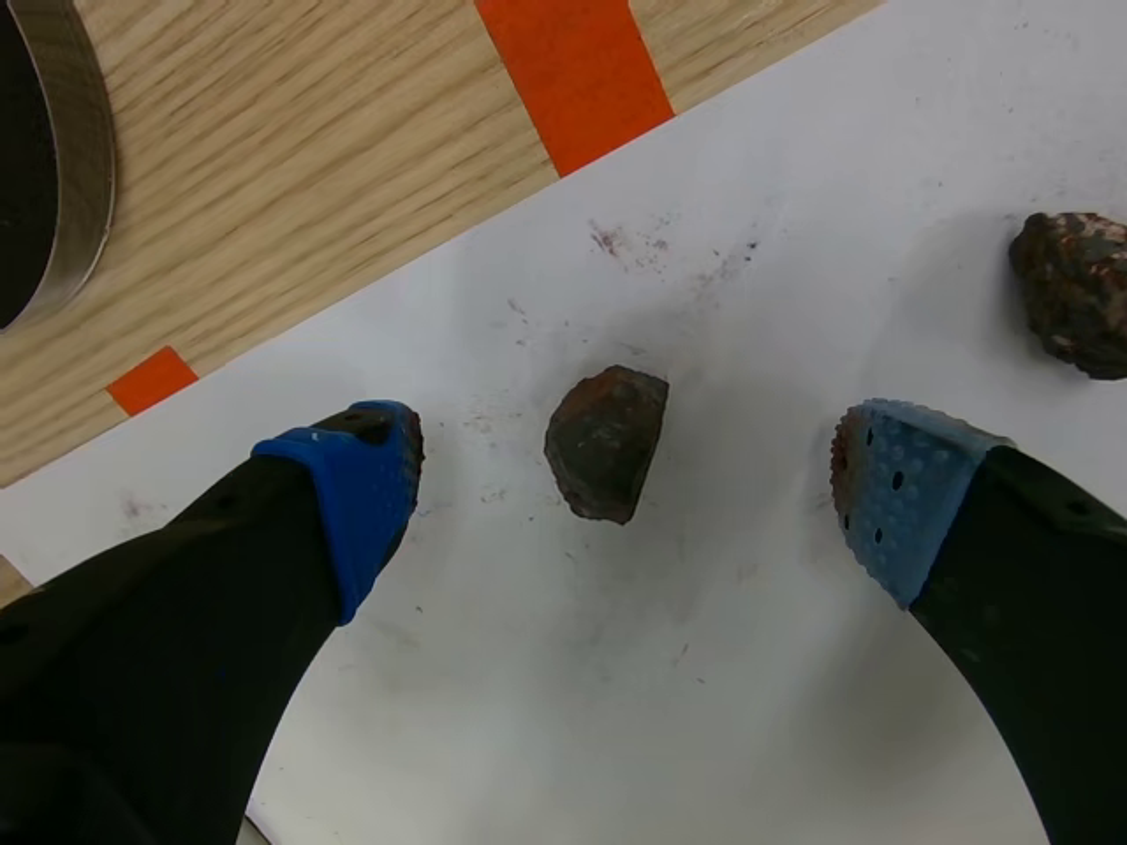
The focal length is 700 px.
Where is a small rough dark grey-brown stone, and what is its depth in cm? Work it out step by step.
Location: (606, 444)
Edge pixels: (576, 514), (625, 368)
Apparent size = sqrt((625 - 576)^2 + (514 - 368)^2) = 154 px
Real size ≈ 2.7 cm
Distance from the camera = focal length * real size / apparent size = 700 * 2.7 / 154 = 12.3 cm
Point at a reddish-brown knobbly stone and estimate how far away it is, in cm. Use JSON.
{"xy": [1075, 291], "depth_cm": 9.3}
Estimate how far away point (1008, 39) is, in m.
0.095
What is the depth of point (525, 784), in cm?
17.7
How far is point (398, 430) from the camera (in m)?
0.108
